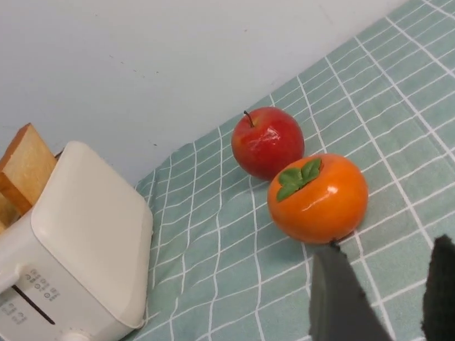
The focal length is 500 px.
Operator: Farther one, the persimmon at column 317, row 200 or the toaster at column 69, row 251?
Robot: The toaster sits farther back.
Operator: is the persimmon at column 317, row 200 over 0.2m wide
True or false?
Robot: false
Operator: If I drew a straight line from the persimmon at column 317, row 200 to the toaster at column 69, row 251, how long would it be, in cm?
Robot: 23.2cm
